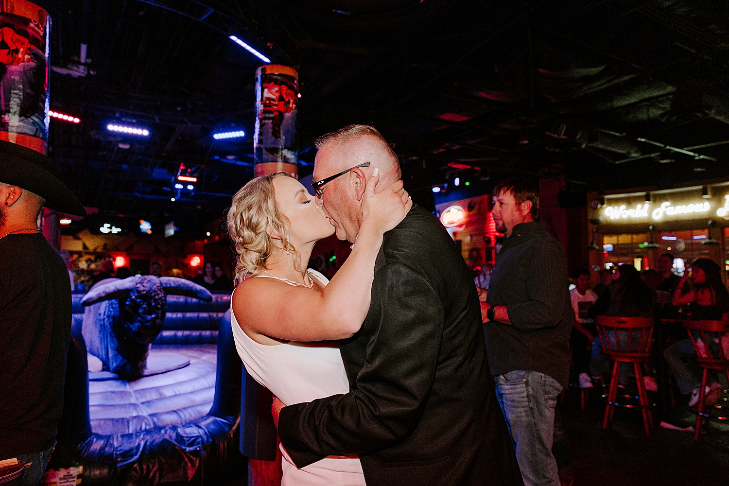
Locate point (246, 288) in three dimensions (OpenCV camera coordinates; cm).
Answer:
(-41, 16, 145)

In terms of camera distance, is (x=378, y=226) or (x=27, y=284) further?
(x=27, y=284)

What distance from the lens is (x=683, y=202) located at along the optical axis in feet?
33.6

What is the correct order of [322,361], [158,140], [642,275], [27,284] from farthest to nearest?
[158,140] → [642,275] → [27,284] → [322,361]

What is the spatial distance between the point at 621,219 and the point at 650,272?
14.9 feet

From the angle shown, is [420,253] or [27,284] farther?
[27,284]

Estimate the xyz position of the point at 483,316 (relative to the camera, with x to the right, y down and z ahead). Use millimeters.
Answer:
(708, 437, 2490)

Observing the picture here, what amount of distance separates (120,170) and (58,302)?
14848mm

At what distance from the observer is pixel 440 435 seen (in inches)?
41.9

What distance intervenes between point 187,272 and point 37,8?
22681mm

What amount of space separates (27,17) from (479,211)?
38.3 feet

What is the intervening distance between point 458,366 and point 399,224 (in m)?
0.41

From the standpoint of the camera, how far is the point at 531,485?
2240 millimetres

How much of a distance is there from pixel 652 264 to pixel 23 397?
12.6 m

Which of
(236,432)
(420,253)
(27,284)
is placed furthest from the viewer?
(236,432)

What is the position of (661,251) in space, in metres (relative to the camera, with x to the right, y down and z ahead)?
(7.60, 0.23, 10.75)

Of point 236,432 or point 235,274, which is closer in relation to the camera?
point 235,274

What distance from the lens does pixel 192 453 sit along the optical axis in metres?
3.26

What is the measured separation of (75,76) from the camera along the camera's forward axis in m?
8.01

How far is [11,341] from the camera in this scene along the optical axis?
5.67 ft

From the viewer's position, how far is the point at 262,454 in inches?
112

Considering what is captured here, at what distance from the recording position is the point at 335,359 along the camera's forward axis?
58.2 inches

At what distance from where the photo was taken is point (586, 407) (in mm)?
5559
